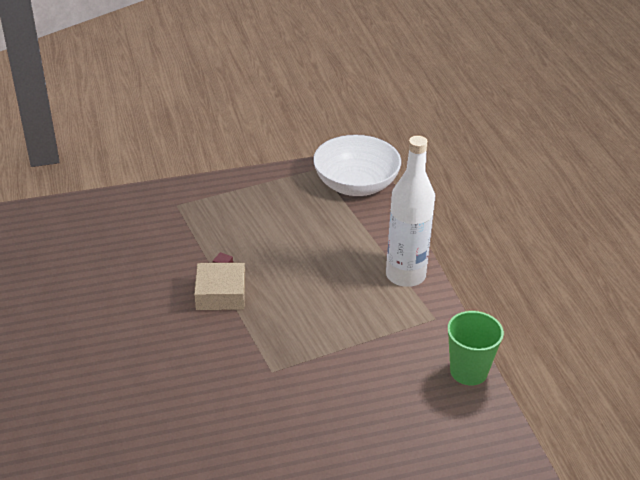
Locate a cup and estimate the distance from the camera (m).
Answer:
[476,337], 1.723 m

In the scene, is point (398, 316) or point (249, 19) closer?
point (398, 316)

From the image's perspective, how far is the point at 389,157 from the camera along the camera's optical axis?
2.15 meters

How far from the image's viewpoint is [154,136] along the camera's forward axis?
3.65 m

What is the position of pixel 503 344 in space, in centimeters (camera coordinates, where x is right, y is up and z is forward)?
(52.0, -29.6, 287.4)

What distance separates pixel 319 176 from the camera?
6.858 ft

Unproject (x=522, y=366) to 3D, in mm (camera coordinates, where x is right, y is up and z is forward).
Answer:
(561, -351, 2810)

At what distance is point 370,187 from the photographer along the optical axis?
2039mm

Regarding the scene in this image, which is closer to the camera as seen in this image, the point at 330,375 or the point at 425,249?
the point at 330,375

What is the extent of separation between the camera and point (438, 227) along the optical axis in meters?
3.28

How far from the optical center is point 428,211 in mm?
1790

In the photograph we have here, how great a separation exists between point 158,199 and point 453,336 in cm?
71.7

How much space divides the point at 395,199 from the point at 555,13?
2.95 m

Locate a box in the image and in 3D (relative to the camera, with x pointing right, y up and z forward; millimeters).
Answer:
(220, 286), at (-179, -84, 1823)

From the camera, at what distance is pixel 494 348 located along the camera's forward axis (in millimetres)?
1642

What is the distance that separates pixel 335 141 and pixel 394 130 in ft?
5.18

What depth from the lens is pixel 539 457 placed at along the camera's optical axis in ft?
5.21

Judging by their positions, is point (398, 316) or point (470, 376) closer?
point (470, 376)

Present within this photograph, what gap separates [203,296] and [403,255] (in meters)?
0.37
